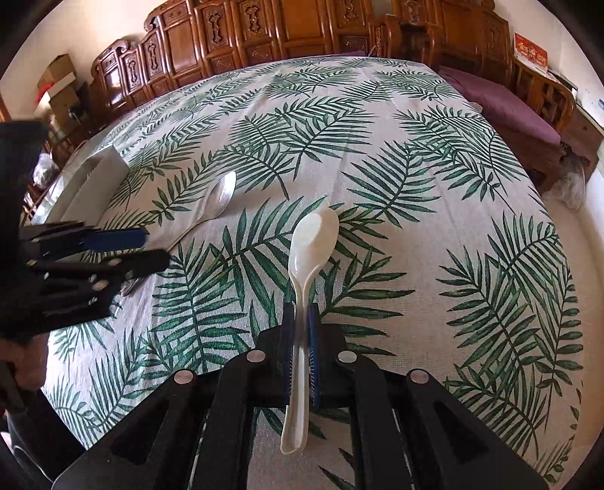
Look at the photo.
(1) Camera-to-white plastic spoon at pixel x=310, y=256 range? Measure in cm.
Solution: Approx. 13.3 cm.
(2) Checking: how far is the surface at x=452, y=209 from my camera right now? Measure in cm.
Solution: Approx. 15.1 cm.
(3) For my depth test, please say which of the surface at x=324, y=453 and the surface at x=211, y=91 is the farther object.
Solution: The surface at x=211, y=91.
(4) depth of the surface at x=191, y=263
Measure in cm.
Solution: Approx. 16.2 cm.
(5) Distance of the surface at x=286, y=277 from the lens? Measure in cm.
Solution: Approx. 14.5 cm.
